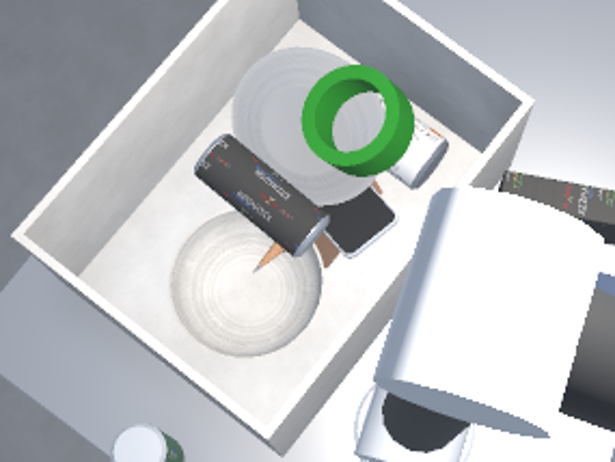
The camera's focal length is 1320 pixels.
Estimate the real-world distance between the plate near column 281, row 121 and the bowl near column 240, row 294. 19 centimeters
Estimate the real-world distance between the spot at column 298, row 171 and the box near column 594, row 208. 31 centimeters
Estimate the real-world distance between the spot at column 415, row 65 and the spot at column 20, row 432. 98 centimeters
